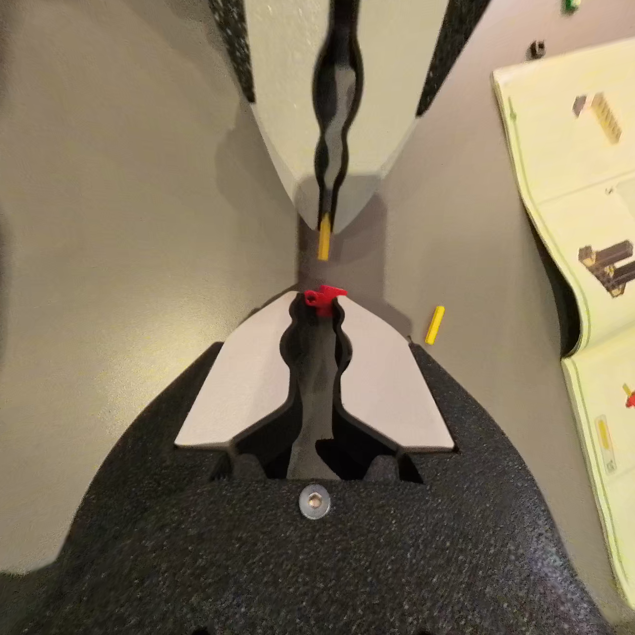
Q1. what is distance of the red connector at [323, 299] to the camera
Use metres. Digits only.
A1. 0.141

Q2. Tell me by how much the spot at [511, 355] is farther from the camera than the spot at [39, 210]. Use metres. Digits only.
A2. 0.056

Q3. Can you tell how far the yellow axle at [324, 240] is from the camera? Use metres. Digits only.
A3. 0.131

